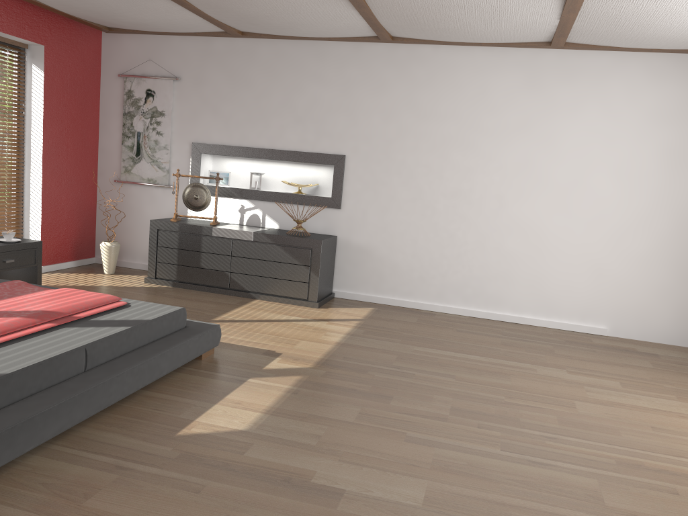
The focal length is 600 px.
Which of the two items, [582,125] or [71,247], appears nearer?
[582,125]

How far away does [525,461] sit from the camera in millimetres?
2664

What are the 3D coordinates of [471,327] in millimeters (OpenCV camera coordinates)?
(1091, 593, 5080)

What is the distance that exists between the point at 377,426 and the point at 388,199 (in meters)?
3.03

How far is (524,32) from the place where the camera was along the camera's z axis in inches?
174

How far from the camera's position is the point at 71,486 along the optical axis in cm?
214

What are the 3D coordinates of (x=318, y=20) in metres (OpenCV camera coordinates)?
(-0.19, -1.81, 4.54)

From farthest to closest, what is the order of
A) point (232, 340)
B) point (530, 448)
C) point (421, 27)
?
point (421, 27) > point (232, 340) > point (530, 448)

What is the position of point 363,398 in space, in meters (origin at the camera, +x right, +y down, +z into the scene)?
(0.10, 0.76, 3.24)

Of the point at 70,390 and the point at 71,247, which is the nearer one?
the point at 70,390

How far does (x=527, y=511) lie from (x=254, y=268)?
11.8 ft

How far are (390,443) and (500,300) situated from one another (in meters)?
3.01

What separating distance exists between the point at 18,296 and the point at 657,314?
4.86 metres

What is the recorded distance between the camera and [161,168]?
6122 millimetres

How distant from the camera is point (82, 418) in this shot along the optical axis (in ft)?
8.33

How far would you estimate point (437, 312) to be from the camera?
18.3ft

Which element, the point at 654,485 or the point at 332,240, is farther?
the point at 332,240

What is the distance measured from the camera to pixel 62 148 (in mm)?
5785

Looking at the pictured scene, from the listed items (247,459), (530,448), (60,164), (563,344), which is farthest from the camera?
(60,164)

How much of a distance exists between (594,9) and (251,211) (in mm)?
3496

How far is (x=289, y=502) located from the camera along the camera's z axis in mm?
2162

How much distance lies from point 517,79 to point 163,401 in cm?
398

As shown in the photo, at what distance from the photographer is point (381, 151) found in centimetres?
555
